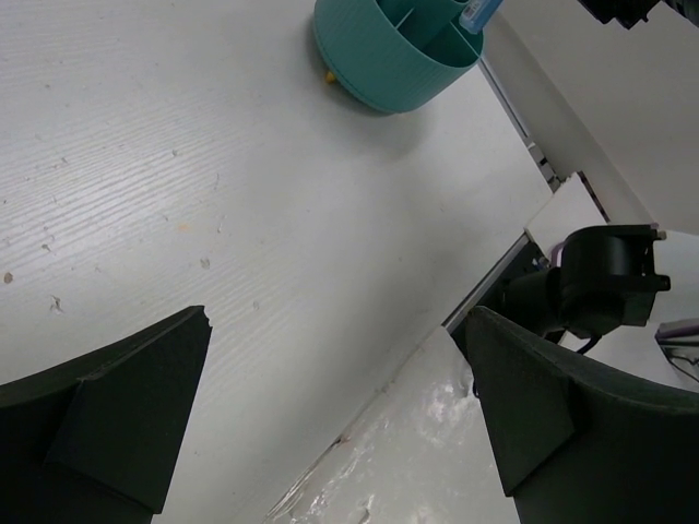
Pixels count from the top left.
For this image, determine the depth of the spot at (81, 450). Somewhere near 0.080 m.
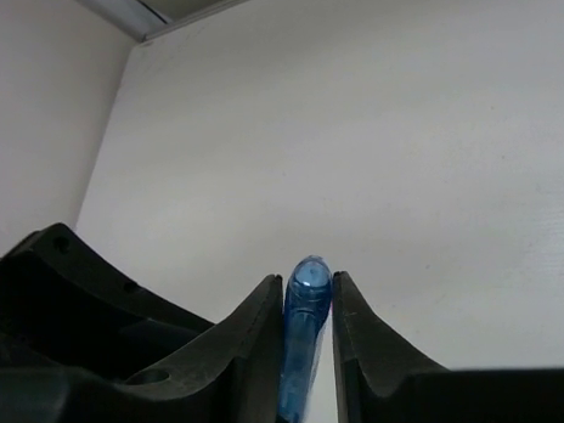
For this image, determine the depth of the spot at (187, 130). Somewhere near 0.780 m.
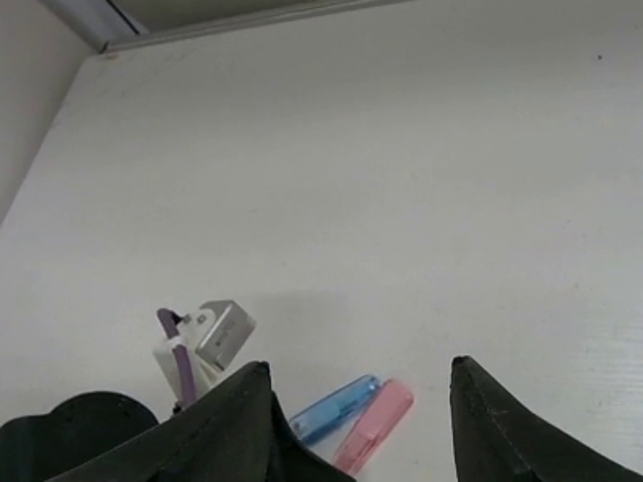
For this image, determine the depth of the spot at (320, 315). Somewhere near 0.571 m.
